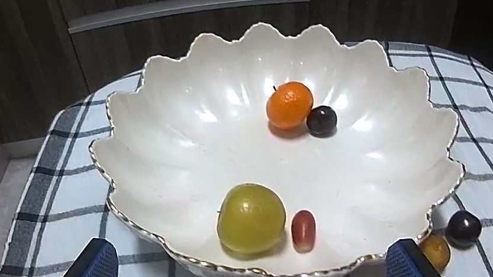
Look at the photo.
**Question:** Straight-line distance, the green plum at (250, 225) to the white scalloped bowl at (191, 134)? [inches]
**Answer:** 5.6 inches

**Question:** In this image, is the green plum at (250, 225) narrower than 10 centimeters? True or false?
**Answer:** True

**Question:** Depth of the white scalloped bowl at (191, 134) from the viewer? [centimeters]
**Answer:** 34.1 centimeters

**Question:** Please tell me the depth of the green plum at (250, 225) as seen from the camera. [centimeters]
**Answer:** 22.4 centimeters

